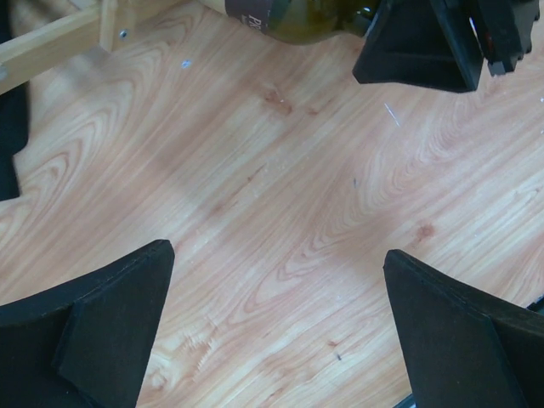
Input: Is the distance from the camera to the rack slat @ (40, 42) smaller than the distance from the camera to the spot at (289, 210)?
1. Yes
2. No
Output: 1
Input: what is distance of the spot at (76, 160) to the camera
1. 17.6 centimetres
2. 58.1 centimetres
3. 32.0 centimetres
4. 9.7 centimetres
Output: 3
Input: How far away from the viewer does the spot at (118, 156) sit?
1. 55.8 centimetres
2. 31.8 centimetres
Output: 2
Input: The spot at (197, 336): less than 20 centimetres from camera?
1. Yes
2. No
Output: 2
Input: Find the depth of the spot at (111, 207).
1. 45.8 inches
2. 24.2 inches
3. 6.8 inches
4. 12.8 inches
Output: 4
